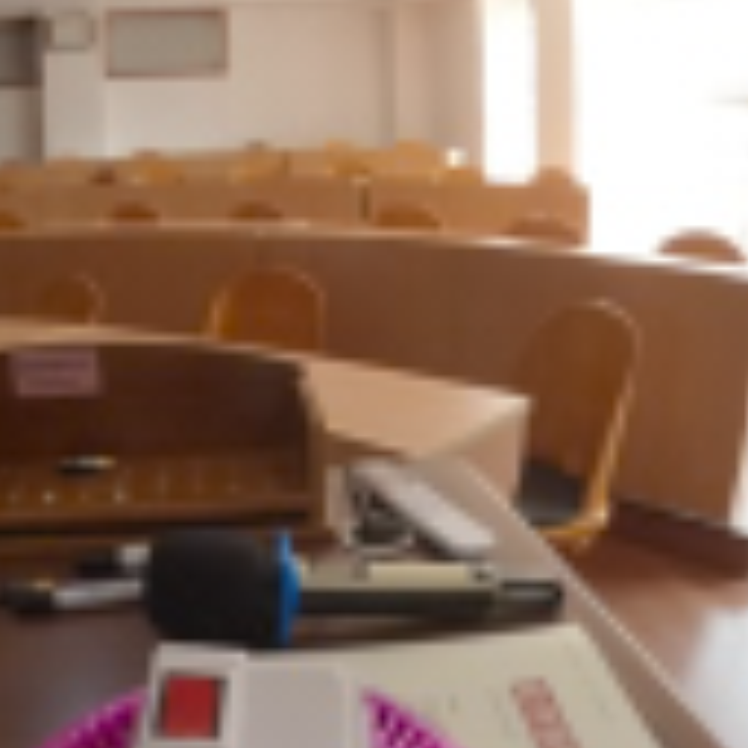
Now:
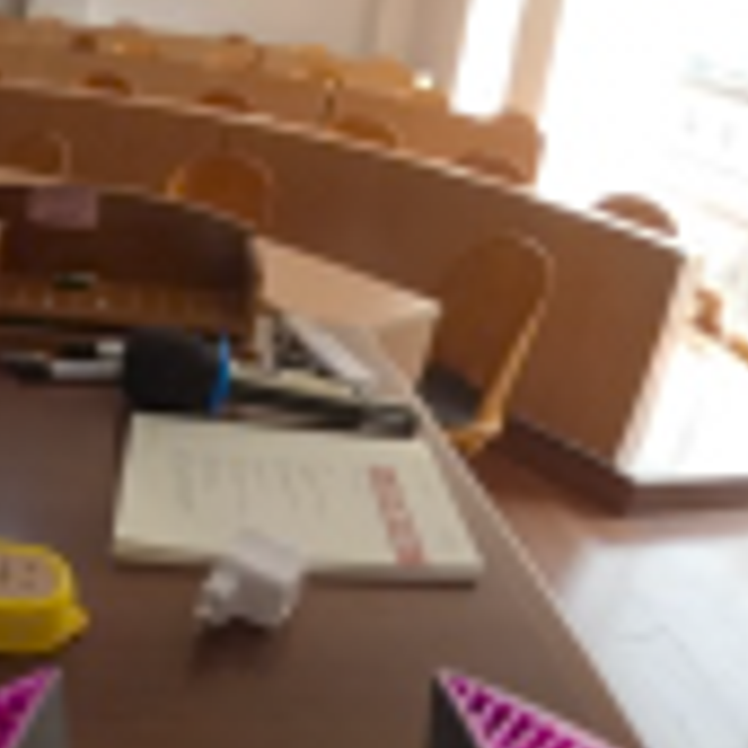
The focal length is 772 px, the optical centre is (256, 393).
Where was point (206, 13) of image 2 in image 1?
[224, 126]
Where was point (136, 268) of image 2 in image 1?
[161, 436]
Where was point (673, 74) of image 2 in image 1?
[698, 97]
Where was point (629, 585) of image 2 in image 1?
out of view
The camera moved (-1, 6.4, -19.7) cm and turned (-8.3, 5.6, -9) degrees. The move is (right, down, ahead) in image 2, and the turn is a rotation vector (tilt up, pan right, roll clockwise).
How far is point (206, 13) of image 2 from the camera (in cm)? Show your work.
In image 1: (224, 126)
Lens distortion: too large to triangulate
Depth by eye ≈ 655.7 cm
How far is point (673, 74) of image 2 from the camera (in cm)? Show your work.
In image 1: (698, 97)
Lens distortion: too large to triangulate
Depth by eye ≈ 460.8 cm
